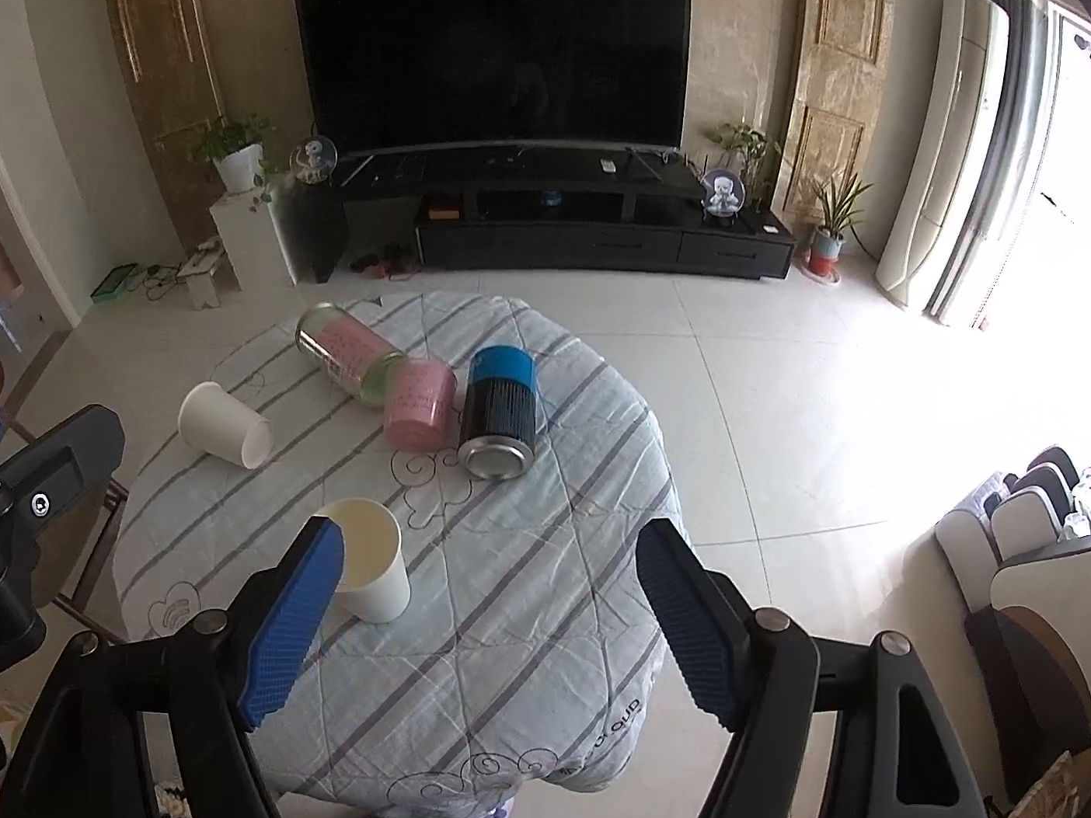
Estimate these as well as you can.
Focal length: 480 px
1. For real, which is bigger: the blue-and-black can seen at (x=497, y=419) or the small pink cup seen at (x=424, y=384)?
the blue-and-black can
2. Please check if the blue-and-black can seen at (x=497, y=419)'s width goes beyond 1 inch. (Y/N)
Y
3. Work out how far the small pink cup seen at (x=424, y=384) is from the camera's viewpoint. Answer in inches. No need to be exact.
17 inches
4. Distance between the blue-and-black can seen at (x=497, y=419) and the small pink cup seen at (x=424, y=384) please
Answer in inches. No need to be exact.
3 inches
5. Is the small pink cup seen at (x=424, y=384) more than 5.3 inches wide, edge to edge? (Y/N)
N
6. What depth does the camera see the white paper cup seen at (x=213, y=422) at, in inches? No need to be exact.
16 inches
